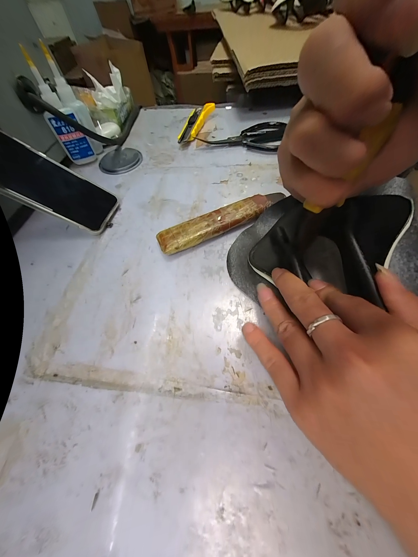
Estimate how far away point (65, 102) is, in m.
0.279
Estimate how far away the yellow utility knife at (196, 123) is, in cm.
37.4
